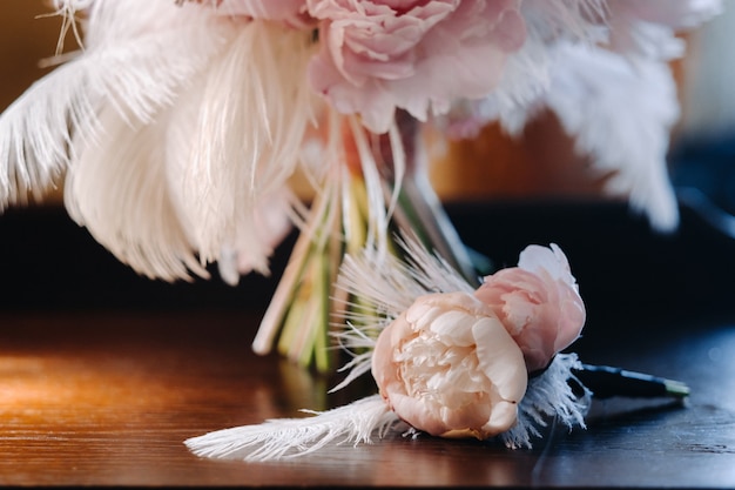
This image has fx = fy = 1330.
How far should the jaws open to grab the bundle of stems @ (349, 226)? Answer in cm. approx. 10 cm
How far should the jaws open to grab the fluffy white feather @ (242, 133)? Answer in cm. approx. 6 cm
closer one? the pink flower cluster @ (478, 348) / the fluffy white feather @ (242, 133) the pink flower cluster
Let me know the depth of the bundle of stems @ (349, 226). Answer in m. approx. 0.70 m
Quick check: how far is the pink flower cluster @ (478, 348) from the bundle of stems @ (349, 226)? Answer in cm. approx. 20 cm
